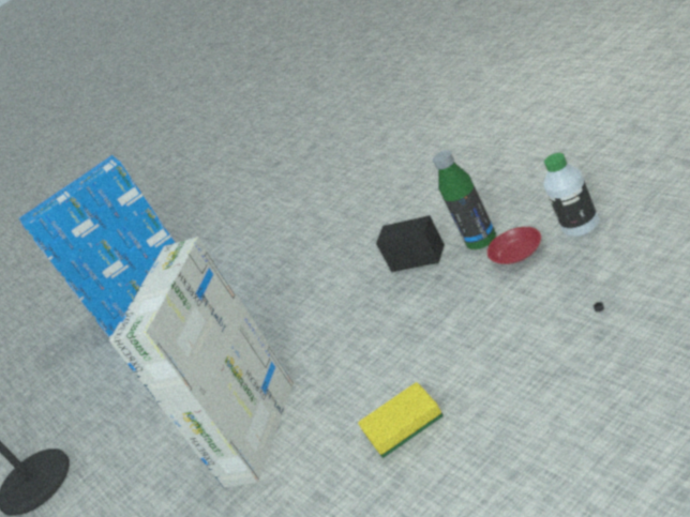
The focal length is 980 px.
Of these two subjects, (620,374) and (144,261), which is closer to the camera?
(620,374)

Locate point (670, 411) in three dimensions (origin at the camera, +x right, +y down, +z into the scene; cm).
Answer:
(36.5, 17.2, 109.9)

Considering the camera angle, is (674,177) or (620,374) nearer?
(620,374)

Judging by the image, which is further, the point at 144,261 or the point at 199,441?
the point at 144,261

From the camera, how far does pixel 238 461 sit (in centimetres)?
129.8

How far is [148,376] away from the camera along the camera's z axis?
122.8 centimetres

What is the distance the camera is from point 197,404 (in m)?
1.241

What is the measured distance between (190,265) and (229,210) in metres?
0.757

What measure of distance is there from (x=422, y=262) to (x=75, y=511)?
0.647 m

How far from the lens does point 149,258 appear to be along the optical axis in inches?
71.00

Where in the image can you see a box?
(205, 362)

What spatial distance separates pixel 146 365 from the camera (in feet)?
3.988

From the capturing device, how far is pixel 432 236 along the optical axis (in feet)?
5.022

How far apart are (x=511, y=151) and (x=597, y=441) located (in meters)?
0.715

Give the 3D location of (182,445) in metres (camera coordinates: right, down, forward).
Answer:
(-0.243, 0.280, 1.461)

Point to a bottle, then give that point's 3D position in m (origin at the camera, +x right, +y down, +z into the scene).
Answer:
(569, 196), at (0.319, -0.088, 1.393)

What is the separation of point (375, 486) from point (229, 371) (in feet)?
0.834

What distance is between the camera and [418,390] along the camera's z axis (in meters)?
1.281

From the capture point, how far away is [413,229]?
1.526 metres
